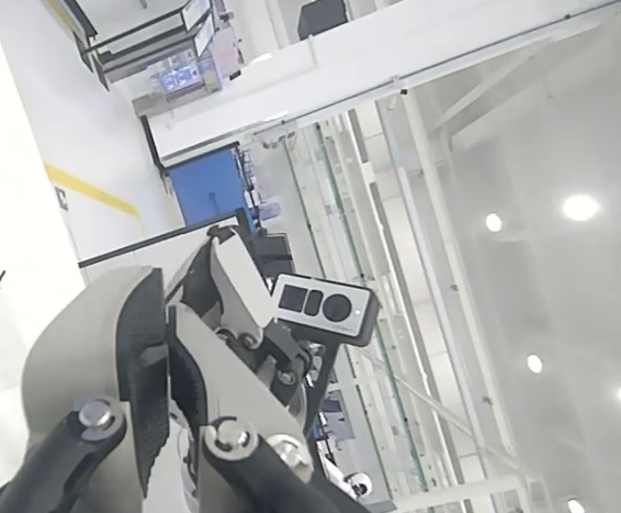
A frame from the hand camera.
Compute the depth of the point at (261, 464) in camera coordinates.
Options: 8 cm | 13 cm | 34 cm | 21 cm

8 cm

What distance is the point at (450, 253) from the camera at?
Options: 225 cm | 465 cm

465 cm

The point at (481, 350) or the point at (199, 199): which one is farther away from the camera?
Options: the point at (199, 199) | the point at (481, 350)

the point at (481, 350)

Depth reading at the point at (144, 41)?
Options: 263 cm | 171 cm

263 cm

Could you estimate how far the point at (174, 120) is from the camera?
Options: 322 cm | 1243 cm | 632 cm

322 cm

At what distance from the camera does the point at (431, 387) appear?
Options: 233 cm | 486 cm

486 cm

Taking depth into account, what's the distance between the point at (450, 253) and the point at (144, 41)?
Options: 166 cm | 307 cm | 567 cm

307 cm

